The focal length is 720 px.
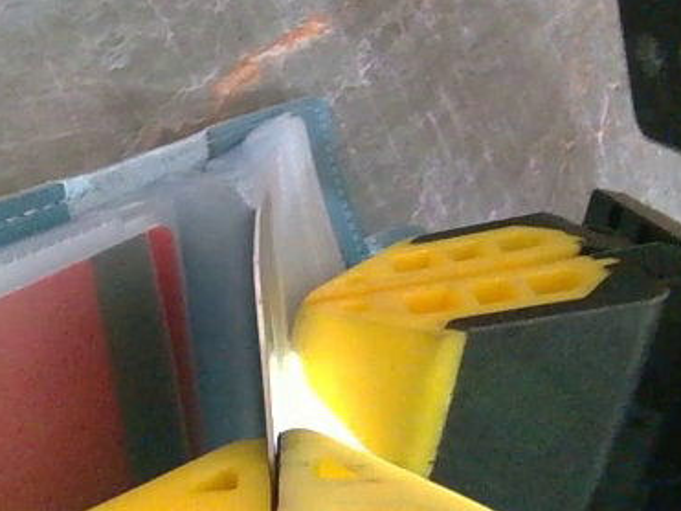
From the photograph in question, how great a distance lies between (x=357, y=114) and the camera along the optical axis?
204 mm

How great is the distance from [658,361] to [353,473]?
8.6 cm

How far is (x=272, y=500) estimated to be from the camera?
0.075 m

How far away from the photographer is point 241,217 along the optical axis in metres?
0.140

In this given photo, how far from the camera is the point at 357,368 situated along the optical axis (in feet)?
0.465

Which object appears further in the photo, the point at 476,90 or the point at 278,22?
the point at 476,90

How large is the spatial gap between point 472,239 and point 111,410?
88 mm

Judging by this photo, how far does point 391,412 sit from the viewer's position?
5.42 inches

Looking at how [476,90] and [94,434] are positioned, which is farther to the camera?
[476,90]

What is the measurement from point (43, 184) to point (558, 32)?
270 mm

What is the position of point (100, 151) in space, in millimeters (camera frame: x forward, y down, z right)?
(137, -20, -47)

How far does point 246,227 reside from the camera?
0.140m

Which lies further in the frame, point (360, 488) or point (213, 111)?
point (213, 111)

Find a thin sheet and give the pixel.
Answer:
(265, 315)

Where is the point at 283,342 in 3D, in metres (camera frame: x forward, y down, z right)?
(0.150, 0.018, -0.012)

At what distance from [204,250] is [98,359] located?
29 millimetres

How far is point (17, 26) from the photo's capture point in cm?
12.6

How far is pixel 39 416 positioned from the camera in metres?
0.117
